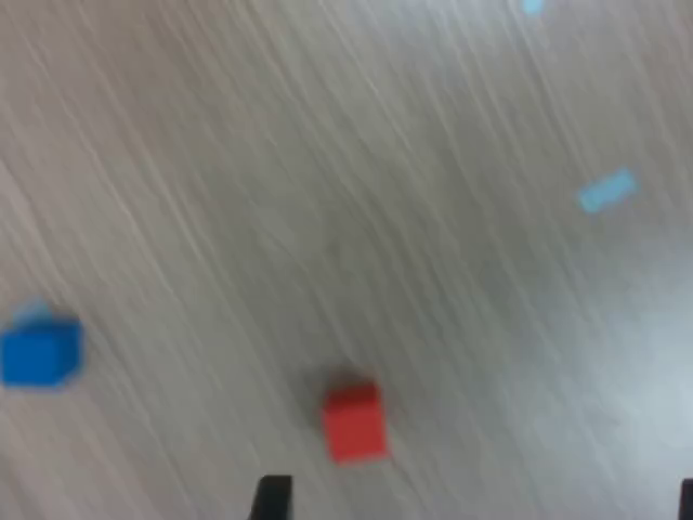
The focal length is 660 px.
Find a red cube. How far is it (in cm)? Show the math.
Location: (354, 419)
Edge pixels: (347, 382), (359, 460)
Span in the image = √((359 - 347)² + (460 - 382)²) = 79 px
True span ≈ 3.7 cm
Depth = focal length · true span / span in the image = 660 · 3.7 / 79 = 30.9 cm
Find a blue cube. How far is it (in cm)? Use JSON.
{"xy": [40, 350], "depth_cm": 28.5}
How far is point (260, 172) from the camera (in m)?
0.292
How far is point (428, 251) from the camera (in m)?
0.297
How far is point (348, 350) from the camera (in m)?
0.307
